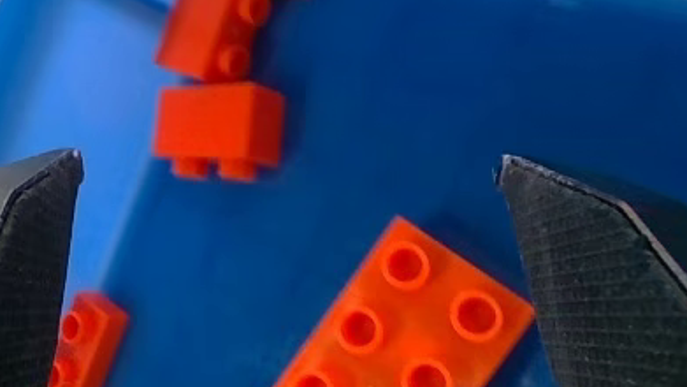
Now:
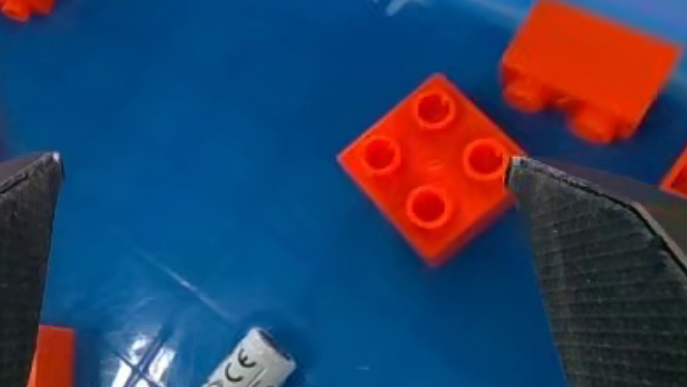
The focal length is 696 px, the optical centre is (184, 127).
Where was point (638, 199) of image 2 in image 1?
on the gripper
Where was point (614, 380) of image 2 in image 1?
on the gripper
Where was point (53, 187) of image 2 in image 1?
on the gripper
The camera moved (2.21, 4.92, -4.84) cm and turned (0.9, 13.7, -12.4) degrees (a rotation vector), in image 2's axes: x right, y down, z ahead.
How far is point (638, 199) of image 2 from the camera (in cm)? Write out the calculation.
Match in image 1: it moves with the camera, so can't triangulate
Depth by eye: about 7.5 cm
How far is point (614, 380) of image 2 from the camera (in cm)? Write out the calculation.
Match in image 1: it moves with the camera, so can't triangulate
Depth by eye: about 7.5 cm
